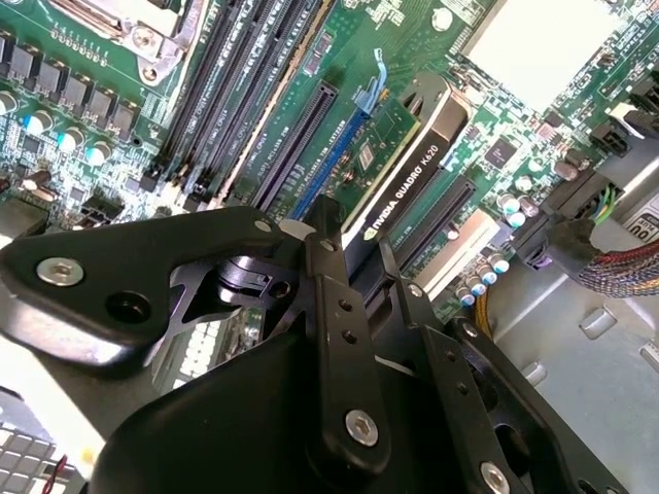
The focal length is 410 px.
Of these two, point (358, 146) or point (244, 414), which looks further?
point (358, 146)

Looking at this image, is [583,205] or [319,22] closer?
[319,22]

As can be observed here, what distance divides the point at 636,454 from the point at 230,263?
6.11 inches

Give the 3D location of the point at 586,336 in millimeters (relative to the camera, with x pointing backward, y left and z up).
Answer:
(-177, -113, -39)

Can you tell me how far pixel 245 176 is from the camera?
197mm

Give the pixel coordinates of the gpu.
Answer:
(406,171)

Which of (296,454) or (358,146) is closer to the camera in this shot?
(296,454)

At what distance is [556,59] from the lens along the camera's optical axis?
0.541 feet

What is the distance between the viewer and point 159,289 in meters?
0.07

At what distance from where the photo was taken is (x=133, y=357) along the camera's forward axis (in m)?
0.06

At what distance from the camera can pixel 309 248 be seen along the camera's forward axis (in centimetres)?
11.4

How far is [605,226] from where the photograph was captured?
0.19 m

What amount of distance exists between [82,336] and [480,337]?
9.9 centimetres

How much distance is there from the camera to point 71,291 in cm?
6.3

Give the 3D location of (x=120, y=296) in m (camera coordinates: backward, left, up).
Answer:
(-0.068, 0.035, -0.009)

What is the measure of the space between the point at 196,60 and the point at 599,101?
18.0 cm

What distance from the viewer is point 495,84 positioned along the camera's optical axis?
0.18 m

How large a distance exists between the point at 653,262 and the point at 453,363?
3.67 inches
